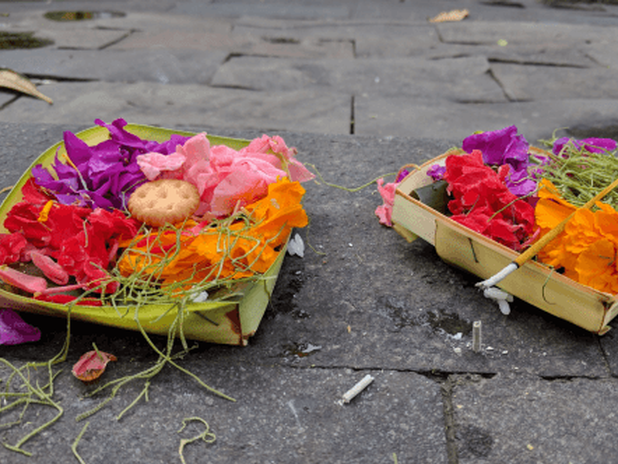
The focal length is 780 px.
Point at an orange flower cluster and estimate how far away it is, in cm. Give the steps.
Pixel: (221, 242)
Edge pixels: (123, 274), (305, 213)
Size in the image = √((305 - 123)² + (274 - 213)²) = 192 px
Actual size ≈ 9.2 cm
Distance from the camera = focal length × actual size / size in the image = 780 × 9.2 / 192 = 37.4 cm
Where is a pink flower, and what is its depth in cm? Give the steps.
Pixel: (227, 171)
Edge pixels: (144, 172), (311, 174)
Size in the image = √((311 - 144)² + (174 - 172)²) = 167 px
Actual size ≈ 8.9 cm
Distance from the camera = focal length × actual size / size in the image = 780 × 8.9 / 167 = 41.6 cm
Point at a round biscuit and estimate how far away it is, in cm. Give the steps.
Pixel: (164, 201)
Edge pixels: (129, 207), (200, 197)
Size in the image = √((200 - 129)² + (207 - 197)²) = 72 px
Actual size ≈ 3.7 cm
Distance from the camera = focal length × actual size / size in the image = 780 × 3.7 / 72 = 40.1 cm
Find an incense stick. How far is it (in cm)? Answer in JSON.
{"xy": [585, 207], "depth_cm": 37.3}
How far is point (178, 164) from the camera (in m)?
0.417
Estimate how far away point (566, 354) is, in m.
0.368
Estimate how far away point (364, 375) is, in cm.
35.9
